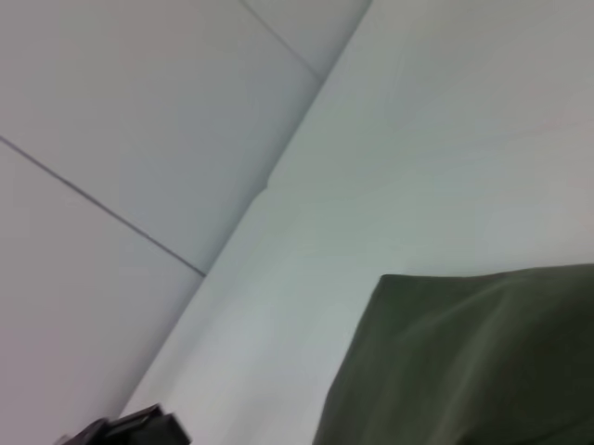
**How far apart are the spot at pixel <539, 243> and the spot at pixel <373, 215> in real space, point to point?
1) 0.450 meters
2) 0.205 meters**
2) 0.205 meters

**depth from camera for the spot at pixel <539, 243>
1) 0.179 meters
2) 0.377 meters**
2) 0.377 meters

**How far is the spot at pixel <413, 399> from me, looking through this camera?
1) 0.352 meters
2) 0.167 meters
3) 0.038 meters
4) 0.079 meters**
1) 0.352 meters

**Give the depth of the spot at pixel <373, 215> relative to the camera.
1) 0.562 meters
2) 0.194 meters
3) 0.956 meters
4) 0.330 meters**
1) 0.562 meters

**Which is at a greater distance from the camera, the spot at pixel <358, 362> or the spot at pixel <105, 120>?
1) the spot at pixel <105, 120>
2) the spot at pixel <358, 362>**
1) the spot at pixel <105, 120>

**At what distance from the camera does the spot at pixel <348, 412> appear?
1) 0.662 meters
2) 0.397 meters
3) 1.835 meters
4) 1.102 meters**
2) 0.397 meters

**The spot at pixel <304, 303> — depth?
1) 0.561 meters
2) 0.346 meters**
1) 0.561 meters

